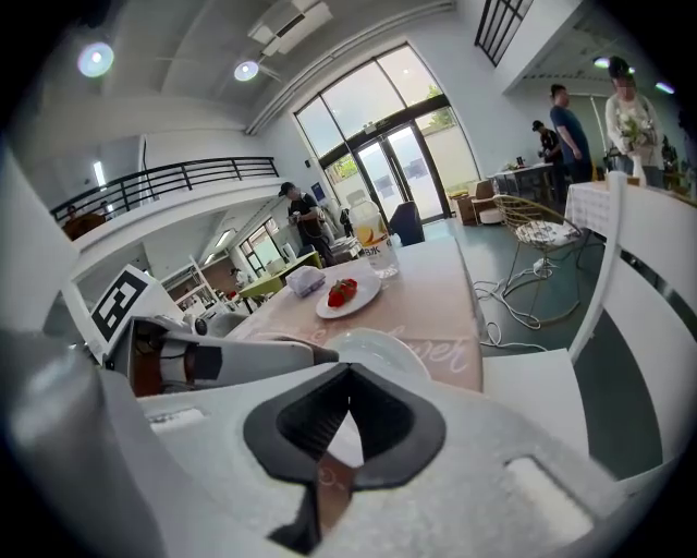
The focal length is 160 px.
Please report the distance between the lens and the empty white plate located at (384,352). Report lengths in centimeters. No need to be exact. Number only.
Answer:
18
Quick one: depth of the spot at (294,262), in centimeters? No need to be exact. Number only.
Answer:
167
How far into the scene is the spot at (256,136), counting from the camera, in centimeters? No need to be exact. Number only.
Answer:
357
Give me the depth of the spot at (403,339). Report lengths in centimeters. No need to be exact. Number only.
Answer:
19
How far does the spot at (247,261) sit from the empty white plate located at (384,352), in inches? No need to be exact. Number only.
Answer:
257
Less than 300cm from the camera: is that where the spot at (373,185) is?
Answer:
No
